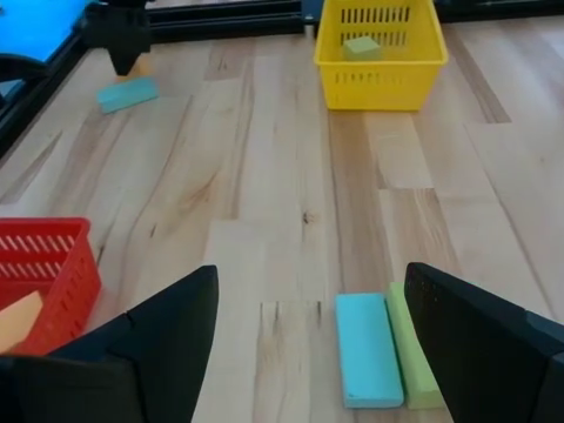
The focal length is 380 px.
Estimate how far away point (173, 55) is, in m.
0.49
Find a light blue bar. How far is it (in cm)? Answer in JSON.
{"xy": [368, 350], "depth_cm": 20.4}
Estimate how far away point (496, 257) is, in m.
0.25
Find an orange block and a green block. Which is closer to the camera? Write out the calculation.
Orange block: at (14, 320), depth ≈ 21.6 cm
Green block: at (362, 47), depth ≈ 39.0 cm
Comparison: 21.6 < 39.0
Closer to the camera: orange block
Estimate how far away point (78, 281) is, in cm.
22.8
